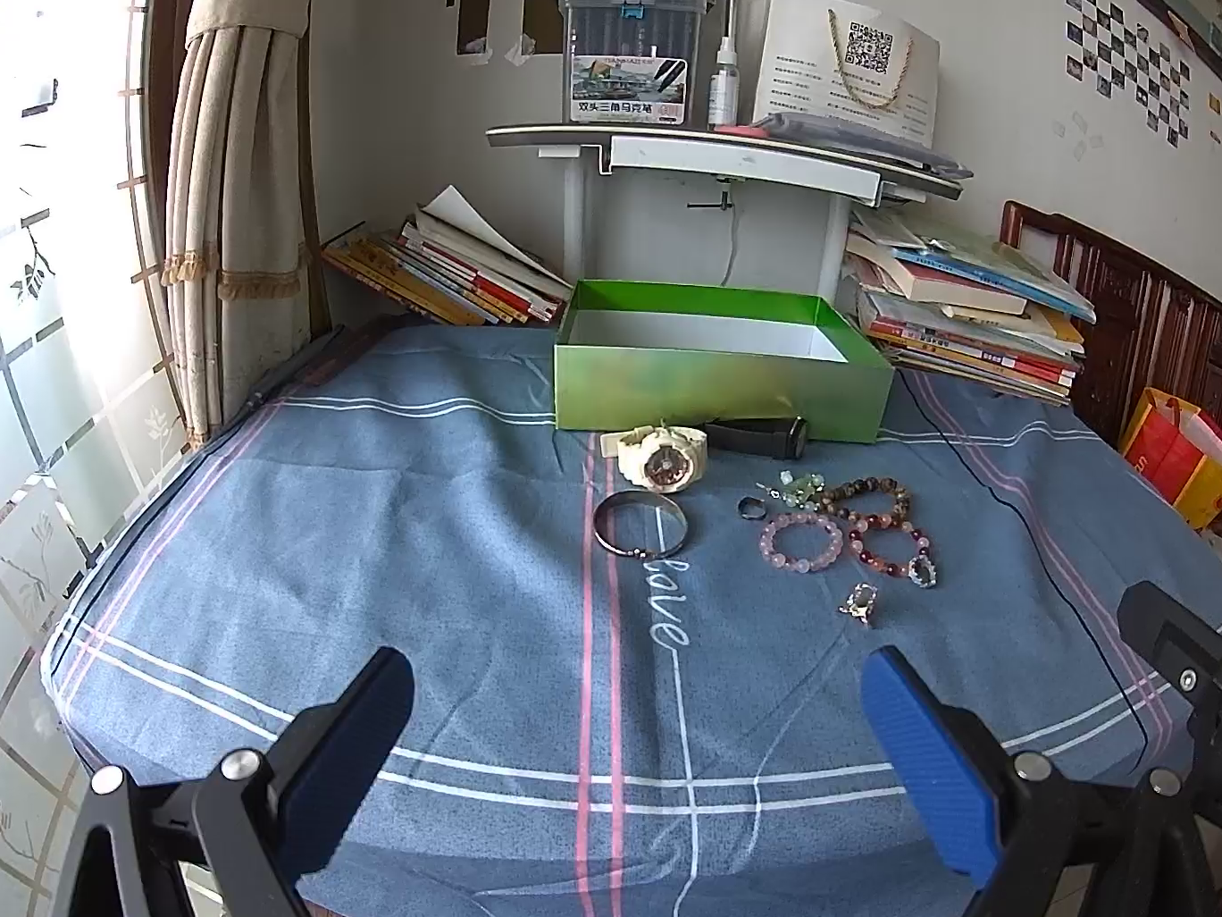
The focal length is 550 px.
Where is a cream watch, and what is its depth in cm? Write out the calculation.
Pixel: (666, 461)
Endpoints: (618, 459), (707, 459)
Span in pixels = 707 - 618 = 89 px
Real span: about 5.9 cm
Distance = focal length * real span / span in pixels = 550 * 5.9 / 89 = 36.5 cm
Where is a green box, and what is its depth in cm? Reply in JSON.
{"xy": [641, 352], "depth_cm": 39.4}
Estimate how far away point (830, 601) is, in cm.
29.9
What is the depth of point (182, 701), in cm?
20.2
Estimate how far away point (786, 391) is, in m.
0.41
